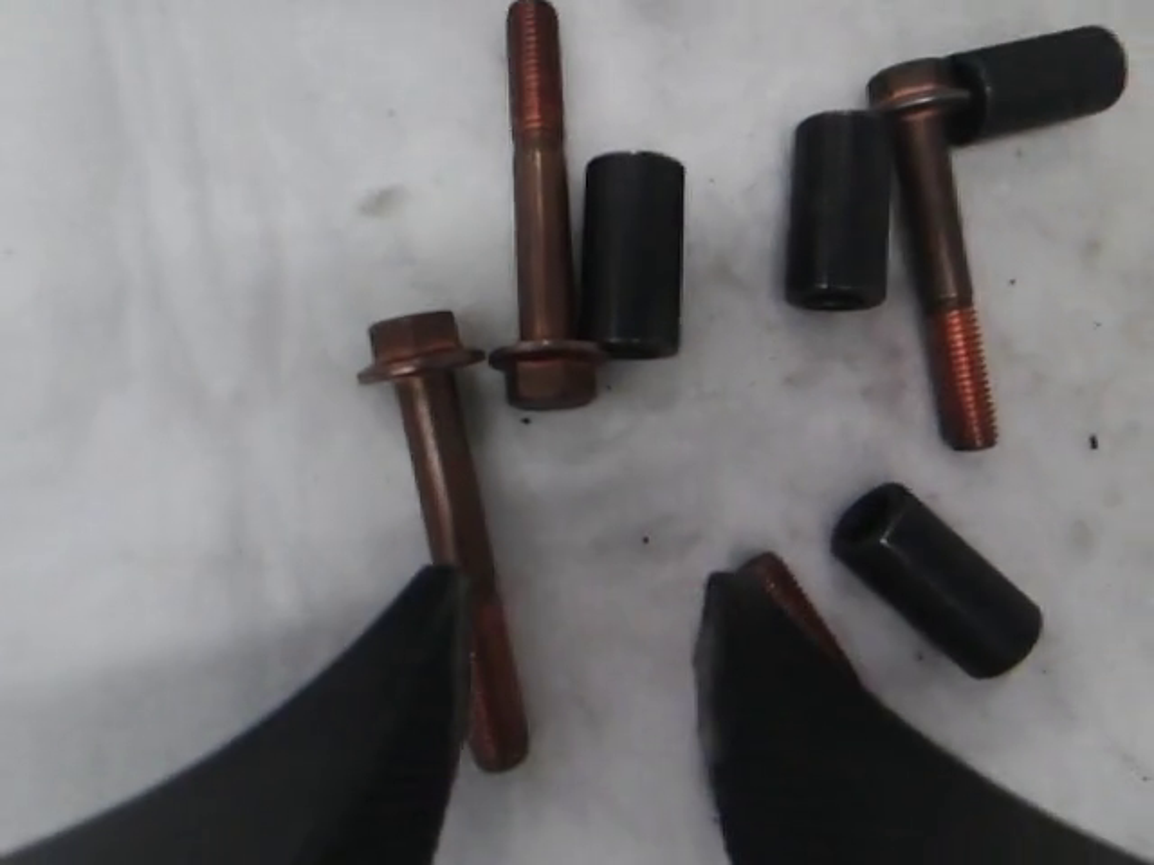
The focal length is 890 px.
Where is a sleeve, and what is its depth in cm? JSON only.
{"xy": [631, 253], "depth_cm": 15.4}
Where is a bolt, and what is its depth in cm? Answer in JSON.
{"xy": [536, 199], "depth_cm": 15.7}
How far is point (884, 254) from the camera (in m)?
0.16
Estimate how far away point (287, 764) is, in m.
0.07
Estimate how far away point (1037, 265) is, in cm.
18.6
